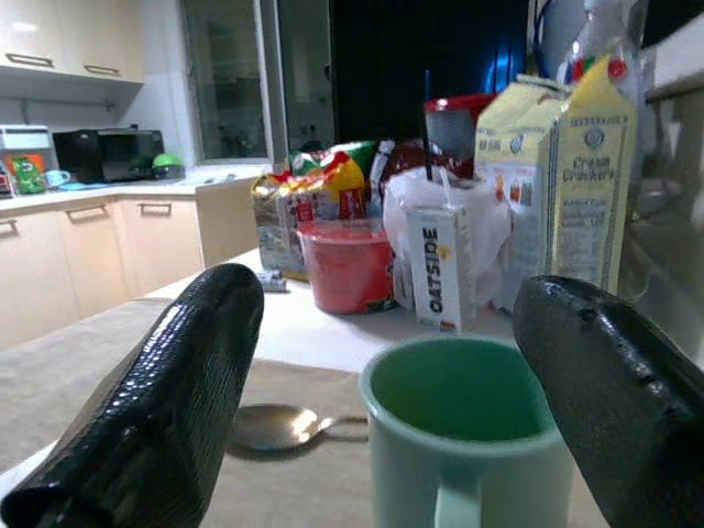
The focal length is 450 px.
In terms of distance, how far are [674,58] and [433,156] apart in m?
0.23

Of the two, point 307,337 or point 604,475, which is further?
point 307,337

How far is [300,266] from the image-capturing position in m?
0.58

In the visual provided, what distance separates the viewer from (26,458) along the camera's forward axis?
0.27 meters

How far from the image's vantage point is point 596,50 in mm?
417

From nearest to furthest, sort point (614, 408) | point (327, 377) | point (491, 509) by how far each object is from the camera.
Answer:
1. point (614, 408)
2. point (491, 509)
3. point (327, 377)

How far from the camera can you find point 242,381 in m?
0.09

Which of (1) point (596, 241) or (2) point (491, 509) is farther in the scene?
(1) point (596, 241)

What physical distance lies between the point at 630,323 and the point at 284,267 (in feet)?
1.79

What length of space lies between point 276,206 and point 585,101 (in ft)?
1.22

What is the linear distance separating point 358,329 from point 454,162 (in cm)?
21.1

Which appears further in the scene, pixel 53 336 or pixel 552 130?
pixel 53 336

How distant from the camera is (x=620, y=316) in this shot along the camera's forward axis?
7.1cm

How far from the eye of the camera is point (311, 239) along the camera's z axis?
0.45 m

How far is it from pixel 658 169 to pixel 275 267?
1.526ft

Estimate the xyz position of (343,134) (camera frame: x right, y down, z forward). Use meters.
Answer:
(-0.011, -0.195, 0.700)

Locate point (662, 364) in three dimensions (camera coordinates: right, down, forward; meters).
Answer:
(0.043, 0.015, 0.061)

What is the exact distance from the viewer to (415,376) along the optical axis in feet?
0.69

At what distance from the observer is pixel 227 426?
7.8 centimetres

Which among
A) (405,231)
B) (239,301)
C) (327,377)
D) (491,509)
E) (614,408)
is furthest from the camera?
(405,231)

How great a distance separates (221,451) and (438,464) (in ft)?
0.30

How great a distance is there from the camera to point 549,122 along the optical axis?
0.35 metres

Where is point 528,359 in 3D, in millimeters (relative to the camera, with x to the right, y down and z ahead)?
(39, 22, 97)
